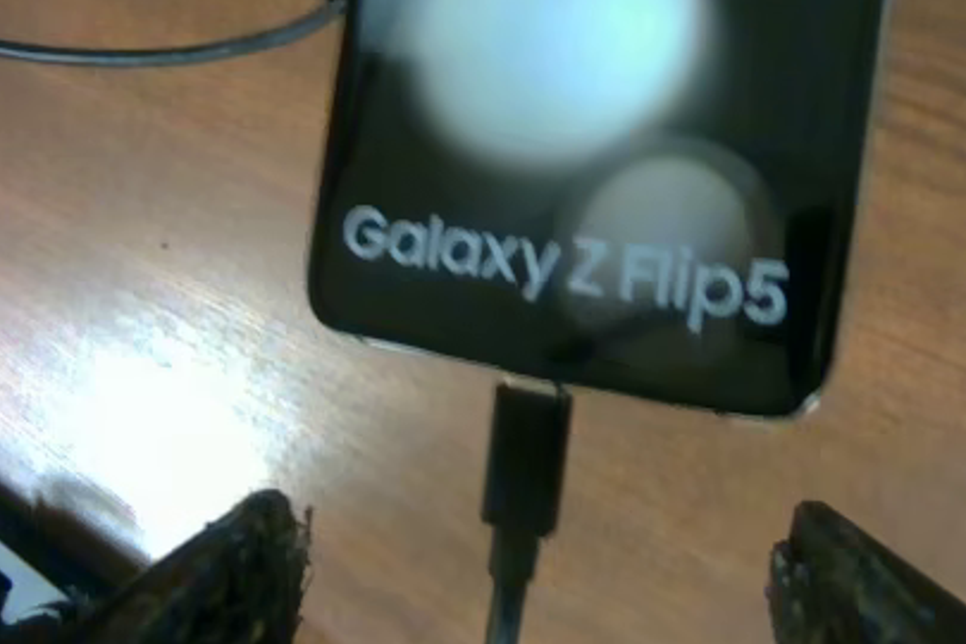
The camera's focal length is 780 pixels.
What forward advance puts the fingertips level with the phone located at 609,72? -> ~2.4 centimeters
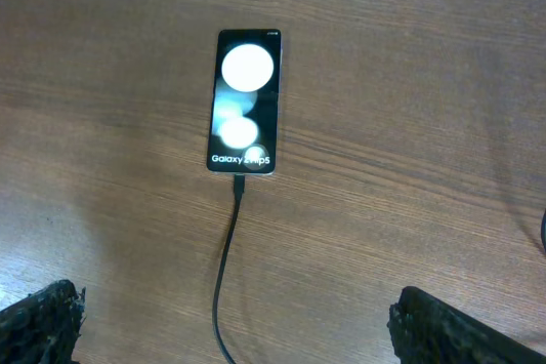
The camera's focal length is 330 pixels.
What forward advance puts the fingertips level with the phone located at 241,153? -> ~25.1 centimeters
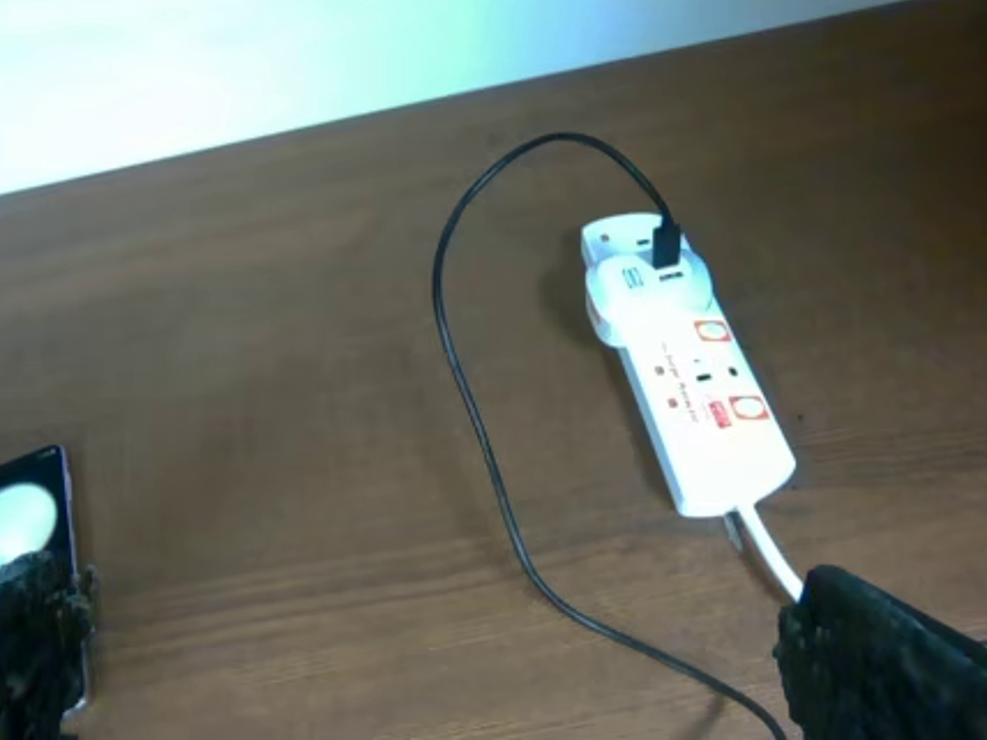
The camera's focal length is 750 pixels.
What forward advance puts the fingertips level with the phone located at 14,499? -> ~29.3 centimeters
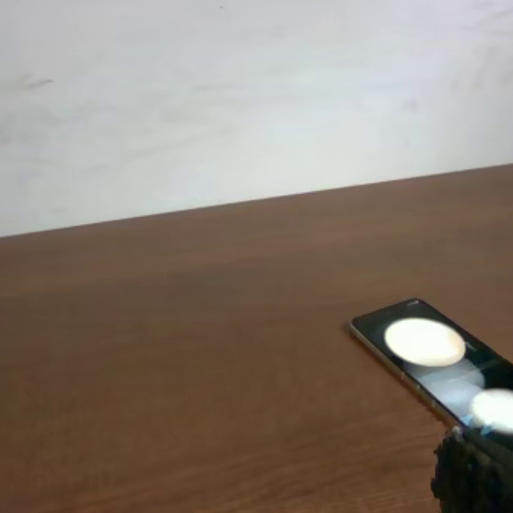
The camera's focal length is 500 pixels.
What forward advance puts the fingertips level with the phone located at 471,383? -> ~19.3 centimeters
